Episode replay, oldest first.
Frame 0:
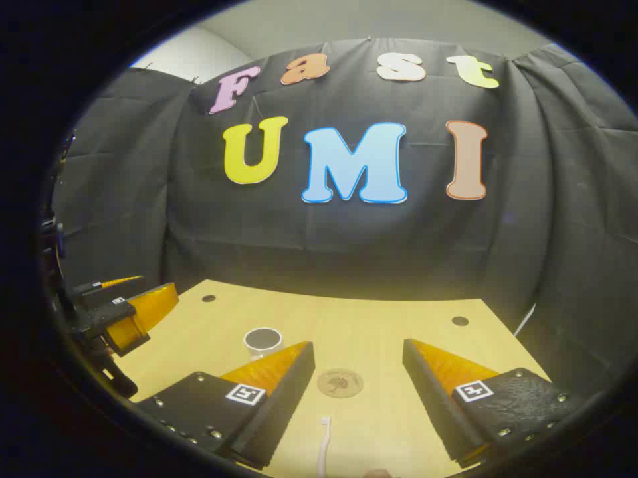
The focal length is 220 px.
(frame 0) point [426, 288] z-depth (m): 0.68
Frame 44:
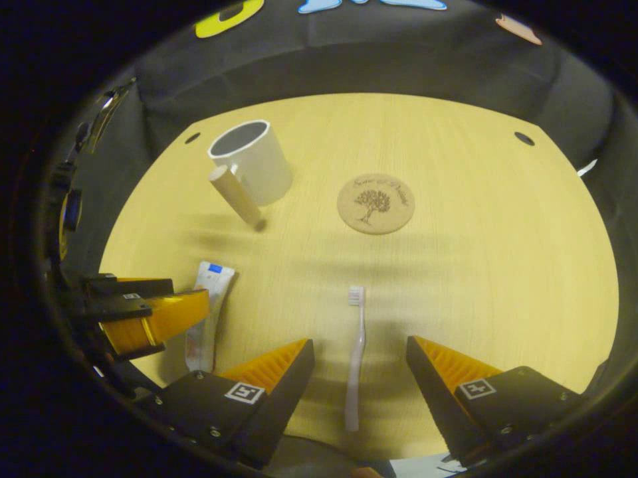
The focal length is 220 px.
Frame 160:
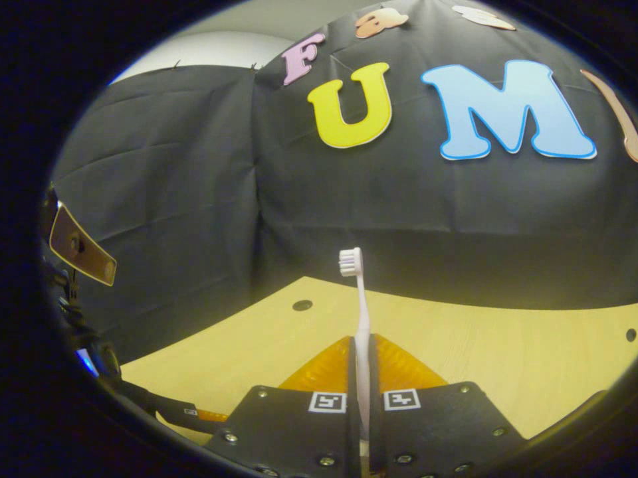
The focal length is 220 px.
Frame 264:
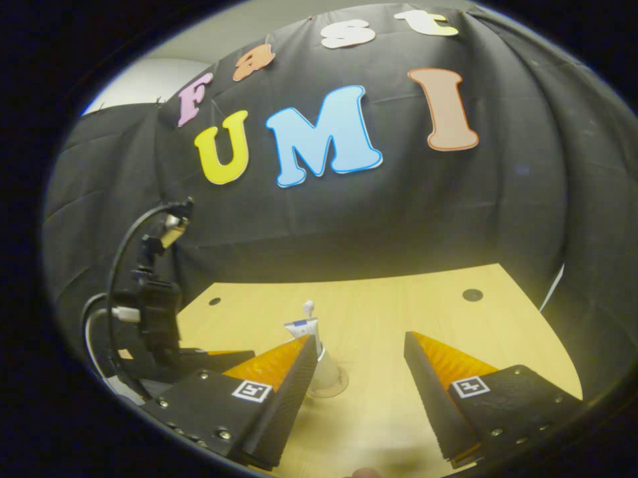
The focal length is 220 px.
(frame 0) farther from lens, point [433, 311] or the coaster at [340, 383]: point [433, 311]
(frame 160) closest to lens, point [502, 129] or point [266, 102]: point [502, 129]
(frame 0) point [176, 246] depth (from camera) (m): 1.02
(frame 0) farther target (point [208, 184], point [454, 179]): point [208, 184]
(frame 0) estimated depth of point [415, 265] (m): 0.67
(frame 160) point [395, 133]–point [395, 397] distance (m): 0.59
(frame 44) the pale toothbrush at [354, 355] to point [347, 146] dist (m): 0.33
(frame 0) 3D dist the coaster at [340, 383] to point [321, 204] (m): 0.63
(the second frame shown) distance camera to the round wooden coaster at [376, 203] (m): 0.25
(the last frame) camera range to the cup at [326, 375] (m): 0.31
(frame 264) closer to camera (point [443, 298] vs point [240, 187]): point [443, 298]
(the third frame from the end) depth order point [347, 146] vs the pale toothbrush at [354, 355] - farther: point [347, 146]
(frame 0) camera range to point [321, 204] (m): 0.75
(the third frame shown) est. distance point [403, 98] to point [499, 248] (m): 0.49
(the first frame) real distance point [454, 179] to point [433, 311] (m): 0.50
